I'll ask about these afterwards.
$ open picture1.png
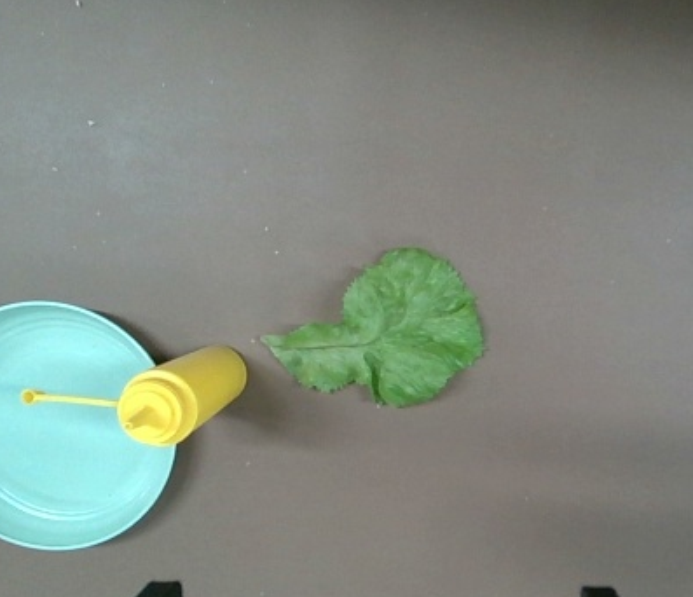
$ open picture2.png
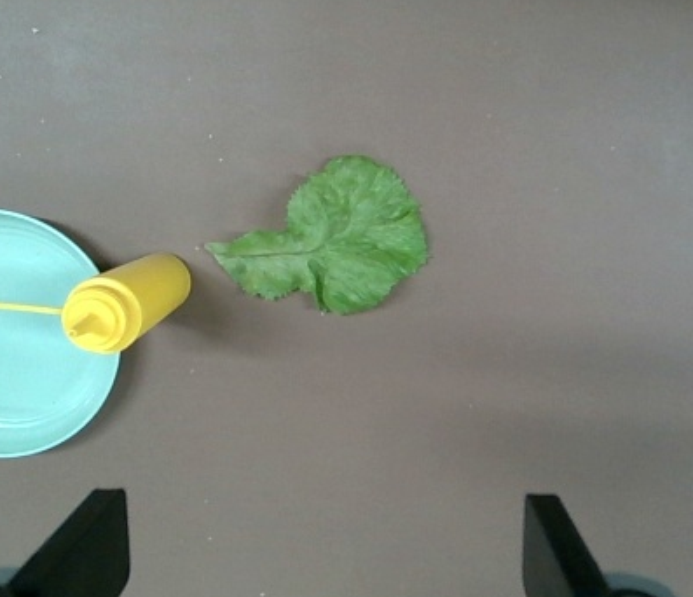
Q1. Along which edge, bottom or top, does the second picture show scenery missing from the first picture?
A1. bottom

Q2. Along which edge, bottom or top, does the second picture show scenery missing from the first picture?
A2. bottom

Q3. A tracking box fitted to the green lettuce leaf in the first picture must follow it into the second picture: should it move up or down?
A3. up

